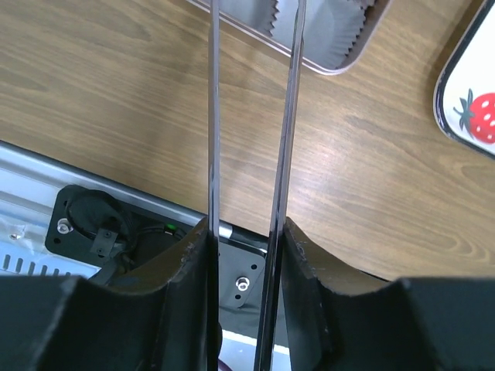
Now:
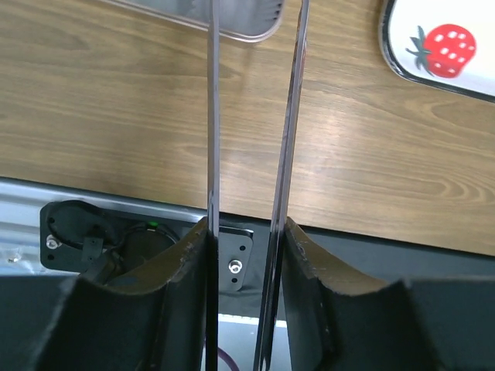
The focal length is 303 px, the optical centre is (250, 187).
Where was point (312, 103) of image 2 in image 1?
[354, 140]
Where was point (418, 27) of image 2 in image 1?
[469, 90]
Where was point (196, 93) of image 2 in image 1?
[245, 107]
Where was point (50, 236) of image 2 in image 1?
[63, 220]
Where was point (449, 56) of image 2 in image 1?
[490, 123]
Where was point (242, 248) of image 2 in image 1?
[253, 267]
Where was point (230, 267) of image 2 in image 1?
[238, 284]
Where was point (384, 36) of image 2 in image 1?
[438, 92]
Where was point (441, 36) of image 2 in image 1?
[487, 103]
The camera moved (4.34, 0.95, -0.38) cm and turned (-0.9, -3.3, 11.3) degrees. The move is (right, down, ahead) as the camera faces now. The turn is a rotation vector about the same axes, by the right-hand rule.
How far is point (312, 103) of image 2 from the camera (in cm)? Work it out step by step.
In image 1: (354, 140)
Lens distortion: small
With the camera's turn undone = (354, 140) rotated by (0.9, 3.3, -11.3) degrees = (362, 112)
Parallax in x = 362 - 312 = 50 px
Pixels from centre = 362 - 250 = 112 px
Depth = (focal length · move right - pixels from centre · move ahead) / parallax = (303 · 4.34 - 112 · (-0.38)) / 50 = (1315.02 - (-42.56)) / 50 = 1357.58 / 50 = 27.2 cm
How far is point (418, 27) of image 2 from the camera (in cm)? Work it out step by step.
In image 1: (469, 90)
Lens distortion: small
With the camera's turn undone = (469, 90) rotated by (0.9, 3.3, -11.3) degrees = (473, 35)
Parallax in x = 473 - 418 = 55 px
Pixels from centre = 473 - 250 = 223 px
Depth = (focal length · move right - pixels from centre · move ahead) / parallax = (303 · 4.34 - 223 · (-0.38)) / 55 = (1315.02 - (-84.74)) / 55 = 1399.76 / 55 = 25.5 cm
